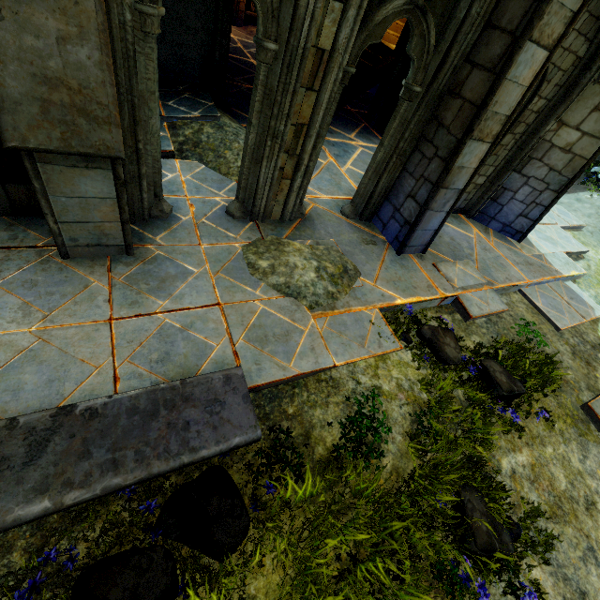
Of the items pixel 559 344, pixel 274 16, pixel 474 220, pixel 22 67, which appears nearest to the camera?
pixel 22 67

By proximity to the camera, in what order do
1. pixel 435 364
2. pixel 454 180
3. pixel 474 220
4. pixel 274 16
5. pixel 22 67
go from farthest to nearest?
1. pixel 474 220
2. pixel 454 180
3. pixel 435 364
4. pixel 274 16
5. pixel 22 67

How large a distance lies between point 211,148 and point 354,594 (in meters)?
6.39

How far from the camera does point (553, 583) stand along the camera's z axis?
122 inches

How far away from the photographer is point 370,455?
9.94 feet

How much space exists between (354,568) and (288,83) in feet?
16.1

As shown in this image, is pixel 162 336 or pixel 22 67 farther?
pixel 162 336

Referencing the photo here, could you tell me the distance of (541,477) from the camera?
149 inches

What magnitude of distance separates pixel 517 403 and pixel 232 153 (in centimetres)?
620

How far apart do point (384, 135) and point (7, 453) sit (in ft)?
18.5

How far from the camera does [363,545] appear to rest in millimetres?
2535

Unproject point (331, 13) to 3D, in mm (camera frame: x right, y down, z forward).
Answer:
(326, -2968, 3109)

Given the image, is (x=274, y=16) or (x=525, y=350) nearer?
(x=274, y=16)

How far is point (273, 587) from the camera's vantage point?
7.59 feet

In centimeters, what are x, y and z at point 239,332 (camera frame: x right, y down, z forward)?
(-68, 37, 340)

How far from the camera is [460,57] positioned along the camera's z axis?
3.93 meters

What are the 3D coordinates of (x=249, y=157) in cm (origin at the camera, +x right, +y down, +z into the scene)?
(-69, -195, 412)

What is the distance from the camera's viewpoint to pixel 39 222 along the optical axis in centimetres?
353

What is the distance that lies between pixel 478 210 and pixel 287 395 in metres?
6.86

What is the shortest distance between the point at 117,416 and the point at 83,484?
0.48 m

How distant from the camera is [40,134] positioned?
229cm

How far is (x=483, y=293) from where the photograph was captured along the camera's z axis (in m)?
5.49

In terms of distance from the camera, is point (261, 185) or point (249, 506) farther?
point (261, 185)
